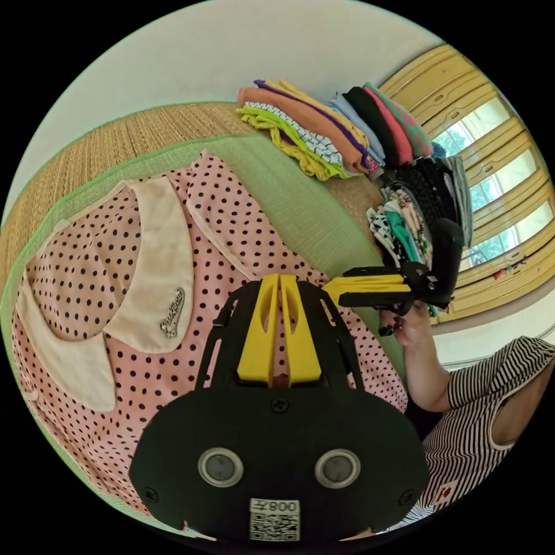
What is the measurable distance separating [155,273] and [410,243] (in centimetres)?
52.8

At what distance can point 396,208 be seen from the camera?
33.4 cm

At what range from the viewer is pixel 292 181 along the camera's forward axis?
11.82 inches

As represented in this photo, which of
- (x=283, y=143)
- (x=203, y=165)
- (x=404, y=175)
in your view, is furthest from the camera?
(x=404, y=175)

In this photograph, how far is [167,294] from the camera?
5.98 inches

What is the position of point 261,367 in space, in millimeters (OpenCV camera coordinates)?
(-8, 36, 65)

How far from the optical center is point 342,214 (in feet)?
1.152

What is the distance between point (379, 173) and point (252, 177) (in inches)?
22.88

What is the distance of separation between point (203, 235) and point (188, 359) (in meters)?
0.147

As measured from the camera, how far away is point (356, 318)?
248 millimetres

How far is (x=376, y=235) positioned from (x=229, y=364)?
1.478 feet

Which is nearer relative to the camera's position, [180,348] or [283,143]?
[180,348]

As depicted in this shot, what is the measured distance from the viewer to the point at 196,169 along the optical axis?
0.605 ft

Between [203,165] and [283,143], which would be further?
[283,143]

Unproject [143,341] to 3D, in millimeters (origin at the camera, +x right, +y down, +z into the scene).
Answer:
(-139, 59, 125)

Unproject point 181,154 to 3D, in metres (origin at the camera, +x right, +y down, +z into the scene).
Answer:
(-0.172, -0.226, 0.200)

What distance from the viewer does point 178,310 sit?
0.502ft

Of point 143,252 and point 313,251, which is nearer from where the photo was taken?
point 143,252

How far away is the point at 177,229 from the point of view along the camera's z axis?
17.4 cm

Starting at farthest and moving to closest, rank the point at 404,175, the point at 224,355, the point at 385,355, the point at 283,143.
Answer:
the point at 404,175 → the point at 283,143 → the point at 385,355 → the point at 224,355

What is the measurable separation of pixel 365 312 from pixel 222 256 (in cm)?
27.5

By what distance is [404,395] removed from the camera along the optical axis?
10.06 inches

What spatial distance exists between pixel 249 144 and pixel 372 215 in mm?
385
